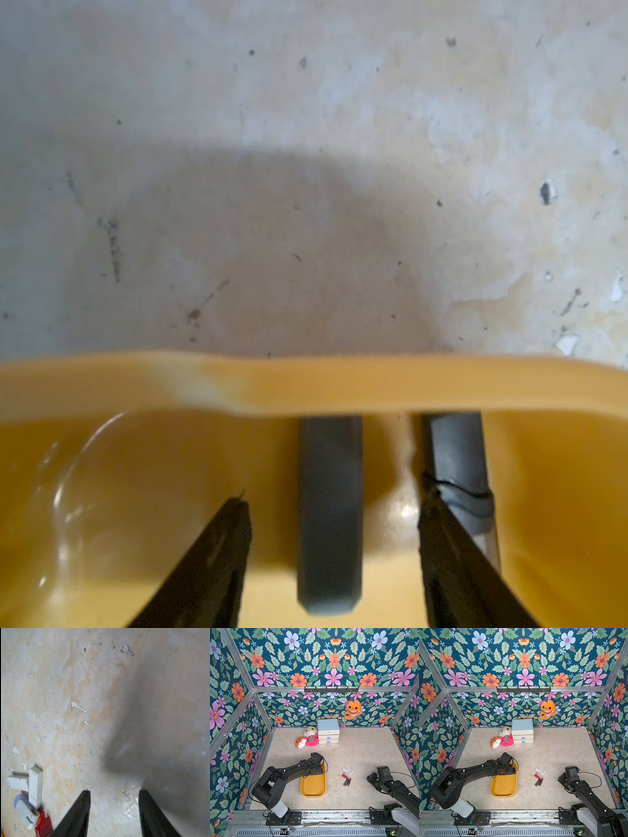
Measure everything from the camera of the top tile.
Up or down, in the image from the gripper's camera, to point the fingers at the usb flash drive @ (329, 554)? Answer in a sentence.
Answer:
Move the hand down.
